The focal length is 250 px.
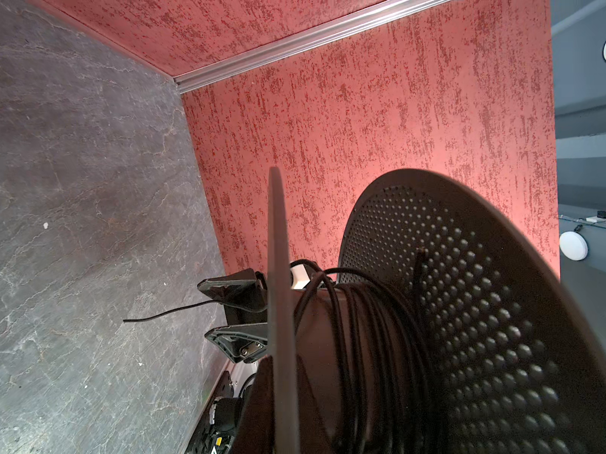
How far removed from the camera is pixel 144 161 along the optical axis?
0.49 metres

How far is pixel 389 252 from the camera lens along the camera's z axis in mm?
143

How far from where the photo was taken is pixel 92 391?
316 mm

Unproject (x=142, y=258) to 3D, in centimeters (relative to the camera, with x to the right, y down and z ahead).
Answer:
(-29.6, 5.4, 44.5)

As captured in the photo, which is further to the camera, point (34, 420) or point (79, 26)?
point (79, 26)

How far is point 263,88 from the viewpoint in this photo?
723mm

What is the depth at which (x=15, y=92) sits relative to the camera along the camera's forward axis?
0.28m

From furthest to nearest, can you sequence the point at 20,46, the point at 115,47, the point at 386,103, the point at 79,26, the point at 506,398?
1. the point at 386,103
2. the point at 115,47
3. the point at 79,26
4. the point at 20,46
5. the point at 506,398

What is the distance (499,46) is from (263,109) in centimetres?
61.0

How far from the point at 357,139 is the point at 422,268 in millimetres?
676

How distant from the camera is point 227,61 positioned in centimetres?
68.4

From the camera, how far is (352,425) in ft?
0.33

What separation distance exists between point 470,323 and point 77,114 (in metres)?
0.52

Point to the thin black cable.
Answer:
(355, 335)

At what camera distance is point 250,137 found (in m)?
0.75

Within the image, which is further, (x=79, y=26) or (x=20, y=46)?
(x=79, y=26)

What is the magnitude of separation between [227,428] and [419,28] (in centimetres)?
98.9

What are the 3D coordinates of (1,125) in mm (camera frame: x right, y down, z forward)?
(-346, -109, 260)
